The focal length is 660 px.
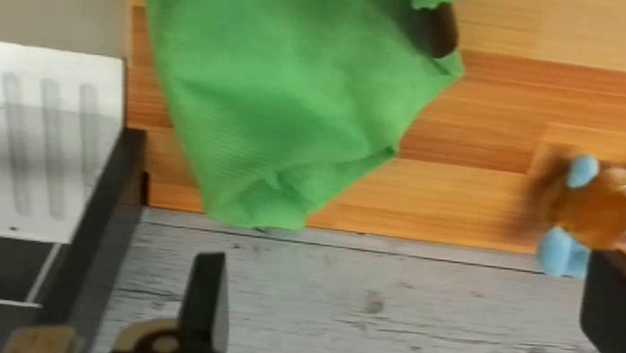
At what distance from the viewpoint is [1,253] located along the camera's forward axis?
0.348 m

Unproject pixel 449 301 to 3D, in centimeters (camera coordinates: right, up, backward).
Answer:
(6.8, -6.2, -32.9)

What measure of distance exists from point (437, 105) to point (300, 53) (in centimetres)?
7.5

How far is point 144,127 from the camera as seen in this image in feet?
1.082

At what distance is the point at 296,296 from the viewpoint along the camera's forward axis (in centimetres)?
31.7

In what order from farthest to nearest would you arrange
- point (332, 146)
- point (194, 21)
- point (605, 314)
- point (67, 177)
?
point (67, 177) > point (332, 146) > point (194, 21) > point (605, 314)

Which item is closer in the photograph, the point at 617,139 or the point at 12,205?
the point at 617,139

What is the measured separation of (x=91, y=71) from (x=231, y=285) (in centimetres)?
12.3

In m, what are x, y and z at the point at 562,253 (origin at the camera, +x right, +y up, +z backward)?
(0.120, -0.037, -0.319)

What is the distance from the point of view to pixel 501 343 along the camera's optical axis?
0.313 m

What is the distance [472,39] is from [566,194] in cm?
8.9

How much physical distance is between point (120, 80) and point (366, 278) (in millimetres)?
156

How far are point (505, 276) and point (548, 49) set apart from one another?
11.9 cm

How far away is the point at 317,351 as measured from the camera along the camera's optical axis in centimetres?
29.5

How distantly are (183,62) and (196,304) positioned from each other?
152 millimetres

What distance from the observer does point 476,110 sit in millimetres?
314

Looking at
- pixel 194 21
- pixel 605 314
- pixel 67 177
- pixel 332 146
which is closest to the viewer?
pixel 605 314

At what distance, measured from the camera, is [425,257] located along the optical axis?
351 millimetres

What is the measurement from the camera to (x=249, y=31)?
0.267 metres

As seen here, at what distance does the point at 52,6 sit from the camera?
1.115 ft

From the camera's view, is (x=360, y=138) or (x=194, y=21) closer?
(x=194, y=21)

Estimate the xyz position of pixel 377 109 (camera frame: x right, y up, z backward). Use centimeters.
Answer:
(2.9, 3.0, -30.1)
